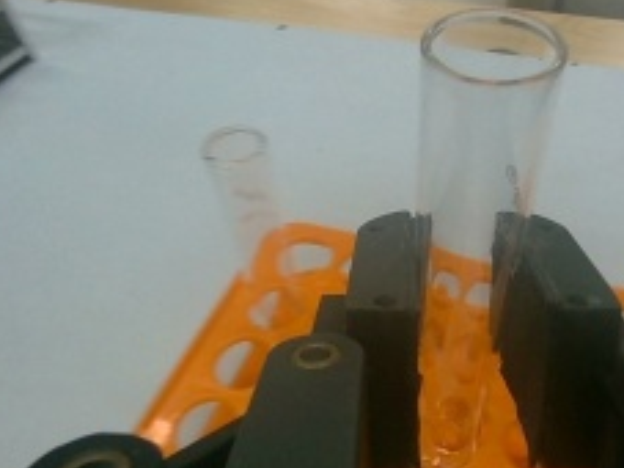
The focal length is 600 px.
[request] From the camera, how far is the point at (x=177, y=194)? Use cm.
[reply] 32.4cm.
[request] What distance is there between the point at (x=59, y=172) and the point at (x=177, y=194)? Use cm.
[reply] 7.4cm.
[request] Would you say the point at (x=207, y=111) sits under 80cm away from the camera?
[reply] Yes.
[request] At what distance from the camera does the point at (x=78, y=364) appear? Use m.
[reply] 0.259m.
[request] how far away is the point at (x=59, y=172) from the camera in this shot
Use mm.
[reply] 353mm.
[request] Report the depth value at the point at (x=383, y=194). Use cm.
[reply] 29.8cm.
